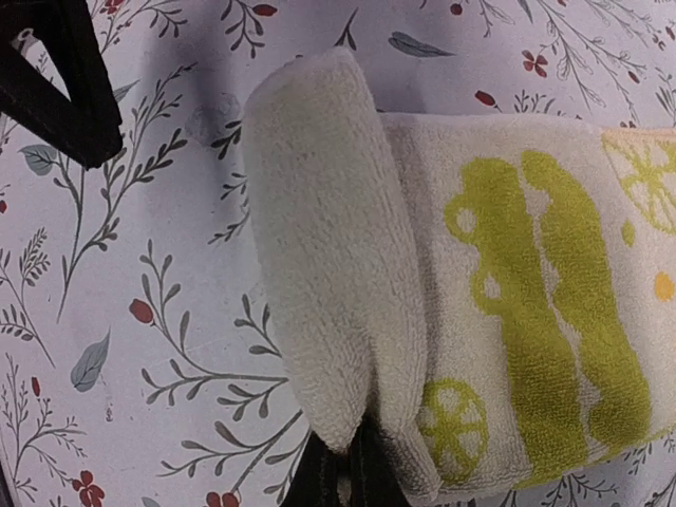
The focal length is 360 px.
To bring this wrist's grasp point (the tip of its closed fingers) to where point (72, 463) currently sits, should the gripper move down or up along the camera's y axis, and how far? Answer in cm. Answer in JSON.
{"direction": "down", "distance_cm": 3.6}

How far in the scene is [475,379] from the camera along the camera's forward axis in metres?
0.096

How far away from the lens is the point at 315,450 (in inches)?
2.97

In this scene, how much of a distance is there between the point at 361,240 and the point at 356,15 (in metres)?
0.106

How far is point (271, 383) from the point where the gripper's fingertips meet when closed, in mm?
29

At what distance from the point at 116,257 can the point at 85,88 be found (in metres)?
0.062

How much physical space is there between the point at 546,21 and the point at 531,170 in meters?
0.095

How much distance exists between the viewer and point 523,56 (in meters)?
0.125

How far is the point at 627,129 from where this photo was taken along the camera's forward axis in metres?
0.110

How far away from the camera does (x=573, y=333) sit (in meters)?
0.095

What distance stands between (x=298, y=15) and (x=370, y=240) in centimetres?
11.0

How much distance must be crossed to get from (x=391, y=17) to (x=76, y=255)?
16.1 centimetres

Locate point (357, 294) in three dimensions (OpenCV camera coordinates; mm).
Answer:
(4, 10, 85)

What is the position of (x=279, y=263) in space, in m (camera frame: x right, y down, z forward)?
(-0.014, 0.003, 0.083)

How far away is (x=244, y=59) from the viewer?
127 millimetres

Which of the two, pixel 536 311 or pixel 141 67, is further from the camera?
pixel 141 67

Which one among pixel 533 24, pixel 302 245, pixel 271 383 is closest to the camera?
pixel 302 245

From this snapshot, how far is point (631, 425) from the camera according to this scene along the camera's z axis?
0.085m

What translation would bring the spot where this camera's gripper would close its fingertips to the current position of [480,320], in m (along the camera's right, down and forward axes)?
(0.040, -0.032, 0.006)

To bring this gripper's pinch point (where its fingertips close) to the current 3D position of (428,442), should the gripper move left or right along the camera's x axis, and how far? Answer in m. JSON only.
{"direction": "right", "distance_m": 0.024}

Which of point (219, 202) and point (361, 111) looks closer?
point (361, 111)

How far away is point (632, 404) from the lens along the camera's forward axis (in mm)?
85

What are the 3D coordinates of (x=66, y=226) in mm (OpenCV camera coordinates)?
(-112, -10, 118)

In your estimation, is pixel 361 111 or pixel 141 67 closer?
pixel 361 111

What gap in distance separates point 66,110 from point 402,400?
0.115 m

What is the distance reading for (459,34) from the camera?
0.416 feet

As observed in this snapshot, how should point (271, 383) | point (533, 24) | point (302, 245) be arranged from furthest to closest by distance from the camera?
point (533, 24) → point (271, 383) → point (302, 245)
